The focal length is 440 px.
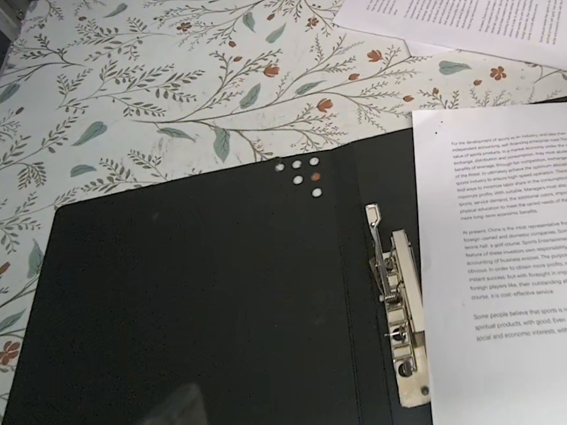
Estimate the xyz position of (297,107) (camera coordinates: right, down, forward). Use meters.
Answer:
(0.016, -0.095, 0.432)

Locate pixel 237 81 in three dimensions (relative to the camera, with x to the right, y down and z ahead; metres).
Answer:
(-0.041, -0.125, 0.468)

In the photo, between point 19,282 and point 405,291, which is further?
point 19,282

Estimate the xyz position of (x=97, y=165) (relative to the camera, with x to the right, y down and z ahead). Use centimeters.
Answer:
(-15.6, -4.4, 46.6)

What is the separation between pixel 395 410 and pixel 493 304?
9.4 cm

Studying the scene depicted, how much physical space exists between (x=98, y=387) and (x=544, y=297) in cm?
31.5

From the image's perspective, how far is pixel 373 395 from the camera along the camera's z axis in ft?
0.990

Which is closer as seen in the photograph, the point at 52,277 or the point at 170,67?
the point at 52,277

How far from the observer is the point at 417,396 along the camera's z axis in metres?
0.292

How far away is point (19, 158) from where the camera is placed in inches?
19.44

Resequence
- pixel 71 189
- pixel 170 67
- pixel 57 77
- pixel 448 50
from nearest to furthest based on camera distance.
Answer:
pixel 448 50 → pixel 71 189 → pixel 170 67 → pixel 57 77

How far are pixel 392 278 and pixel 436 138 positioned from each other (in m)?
0.126

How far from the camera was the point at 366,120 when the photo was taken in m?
0.402

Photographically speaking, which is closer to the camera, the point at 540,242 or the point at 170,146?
the point at 540,242

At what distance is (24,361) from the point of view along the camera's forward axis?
396mm

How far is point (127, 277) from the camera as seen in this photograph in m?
0.400

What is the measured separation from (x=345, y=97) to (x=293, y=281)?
6.80 inches

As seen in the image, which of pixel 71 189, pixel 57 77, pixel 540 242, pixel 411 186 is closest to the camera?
pixel 540 242

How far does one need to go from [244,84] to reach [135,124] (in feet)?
0.346

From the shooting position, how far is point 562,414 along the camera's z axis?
0.841 ft

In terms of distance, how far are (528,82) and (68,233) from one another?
419 mm

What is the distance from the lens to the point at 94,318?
0.393 metres

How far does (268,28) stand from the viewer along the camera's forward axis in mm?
491
